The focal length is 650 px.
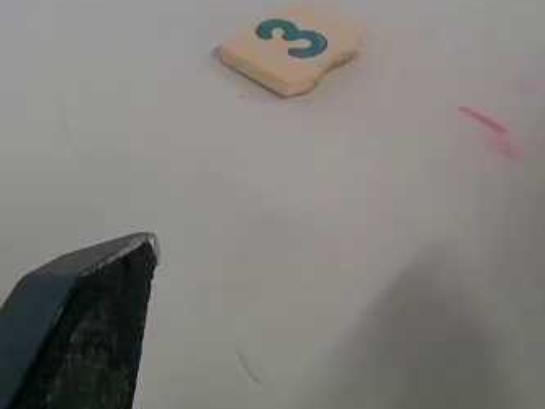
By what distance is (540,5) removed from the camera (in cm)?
23.7

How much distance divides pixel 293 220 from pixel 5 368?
99 millimetres

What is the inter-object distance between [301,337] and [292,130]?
6.7 cm

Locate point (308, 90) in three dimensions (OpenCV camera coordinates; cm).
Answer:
(1.1, -3.4, 19.0)

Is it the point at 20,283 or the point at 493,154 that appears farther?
the point at 493,154

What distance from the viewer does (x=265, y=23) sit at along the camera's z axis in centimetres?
20.1

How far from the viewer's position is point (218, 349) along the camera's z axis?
0.427 feet

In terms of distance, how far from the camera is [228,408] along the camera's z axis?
0.12 m

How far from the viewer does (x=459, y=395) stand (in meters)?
0.13

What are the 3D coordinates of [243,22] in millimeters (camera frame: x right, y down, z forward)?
(-10, -61, 213)

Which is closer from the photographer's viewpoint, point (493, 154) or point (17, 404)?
point (17, 404)

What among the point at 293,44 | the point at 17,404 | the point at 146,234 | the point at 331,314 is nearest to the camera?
the point at 17,404

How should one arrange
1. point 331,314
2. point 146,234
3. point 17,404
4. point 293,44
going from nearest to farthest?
point 17,404 < point 146,234 < point 331,314 < point 293,44

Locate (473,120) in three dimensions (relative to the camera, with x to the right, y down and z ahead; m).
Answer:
(0.060, -0.025, 0.188)

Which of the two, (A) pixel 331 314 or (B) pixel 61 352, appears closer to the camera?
(B) pixel 61 352

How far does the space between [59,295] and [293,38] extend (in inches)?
5.58

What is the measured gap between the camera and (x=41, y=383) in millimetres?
64

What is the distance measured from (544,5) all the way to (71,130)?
179mm

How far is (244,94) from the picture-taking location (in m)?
0.19

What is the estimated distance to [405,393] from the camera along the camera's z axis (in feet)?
0.42

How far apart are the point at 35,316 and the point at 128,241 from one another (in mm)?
31

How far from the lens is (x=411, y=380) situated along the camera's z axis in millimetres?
129

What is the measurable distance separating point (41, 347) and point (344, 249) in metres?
0.10
